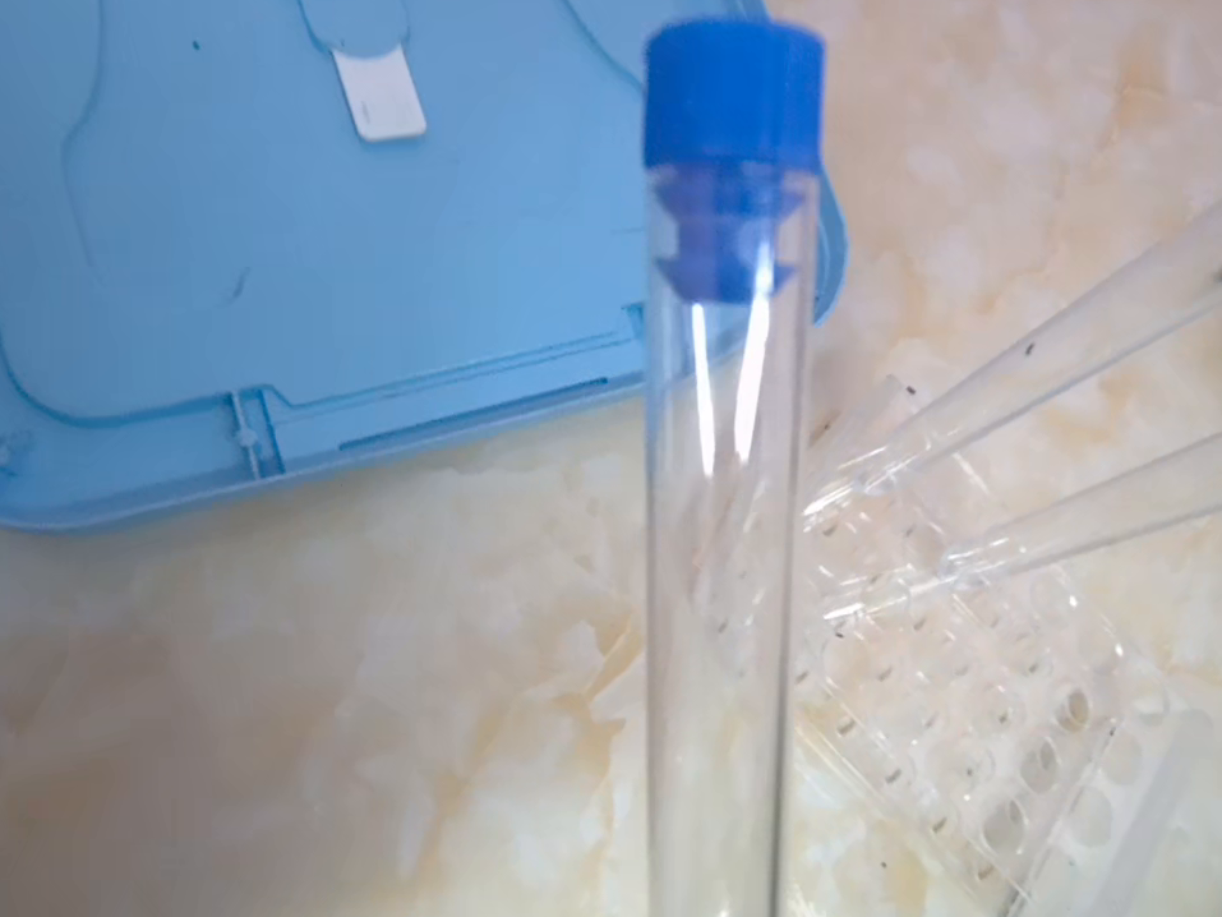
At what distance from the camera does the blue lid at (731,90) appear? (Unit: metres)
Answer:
About 0.067 metres.
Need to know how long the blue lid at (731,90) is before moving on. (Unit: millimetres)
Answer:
About 14 millimetres.
